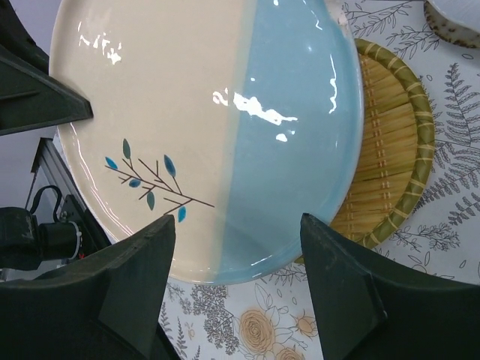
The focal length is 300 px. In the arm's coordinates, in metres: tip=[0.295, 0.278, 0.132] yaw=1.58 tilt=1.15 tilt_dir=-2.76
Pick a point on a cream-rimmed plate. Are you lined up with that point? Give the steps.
Cream-rimmed plate: at (226, 127)
Spot straight below the gripper: (259, 221)
Gap right in the image ≈ -0.009 m
Gap up in the image ≈ 0.051 m
Image right, in the arm's axes = (cos(yaw), sin(yaw)) = (cos(1.58), sin(1.58)) = (-0.009, 1.000)
Image up, in the arm's axes = (-sin(yaw), cos(yaw)) = (-1.000, -0.009)
Move = gap right × image right + gap up × image up = -0.009 × (-0.009, 1.000) + 0.051 × (-1.000, -0.009) = (-0.051, -0.009) m
Goal = tip + move = (0.295, 0.278) + (-0.051, -0.009) = (0.244, 0.269) m
Distance to move = √((-0.051)² + (-0.009)²) = 0.052 m
Lined up (within 0.02 m)? 0.052 ≥ 0.02, so no
